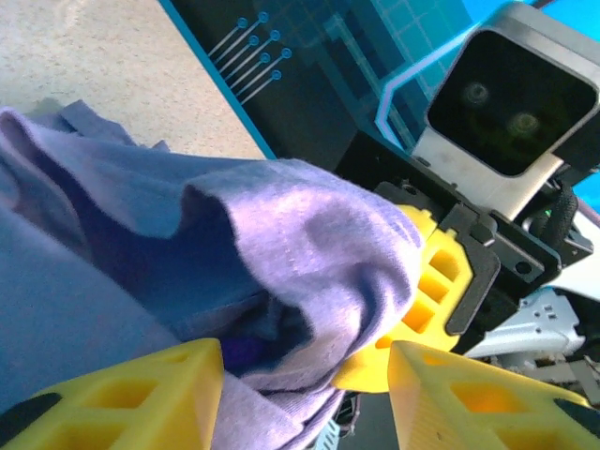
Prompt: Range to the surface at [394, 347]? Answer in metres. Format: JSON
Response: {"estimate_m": 0.088}

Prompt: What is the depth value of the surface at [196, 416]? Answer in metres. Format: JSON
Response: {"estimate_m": 0.075}

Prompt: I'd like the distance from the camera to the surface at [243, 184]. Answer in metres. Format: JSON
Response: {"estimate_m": 0.100}

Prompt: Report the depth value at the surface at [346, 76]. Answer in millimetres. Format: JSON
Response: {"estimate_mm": 647}

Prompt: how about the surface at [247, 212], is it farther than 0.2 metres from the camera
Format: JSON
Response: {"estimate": false}

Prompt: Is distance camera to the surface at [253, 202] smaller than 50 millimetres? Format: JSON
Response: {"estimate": false}

